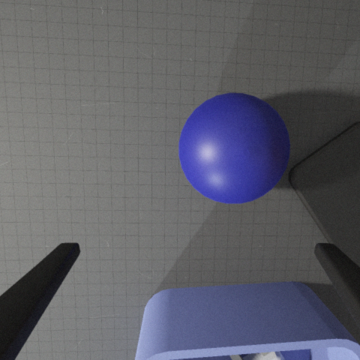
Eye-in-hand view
Prompt: Before grasping the ball, what lateral and vertical alignment move is needed? Use mm. Leave out the unit. Count right and up as positive.
Response: +18, +23

Prompt: Does the TCP fall short of the ball after 100 millimetres along its heading?
Response: no

